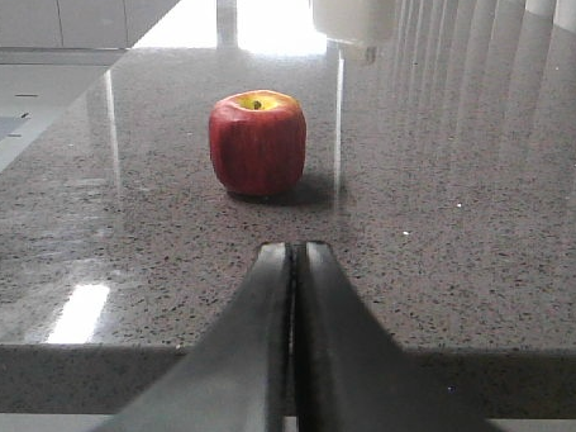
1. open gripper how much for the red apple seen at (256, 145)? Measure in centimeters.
roughly 6.5 centimeters
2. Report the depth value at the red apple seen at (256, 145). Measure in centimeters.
roughly 41.1 centimeters
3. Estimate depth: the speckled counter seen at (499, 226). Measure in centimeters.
roughly 39.6 centimeters
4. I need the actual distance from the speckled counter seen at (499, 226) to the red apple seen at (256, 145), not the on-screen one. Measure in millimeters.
roughly 163 millimeters
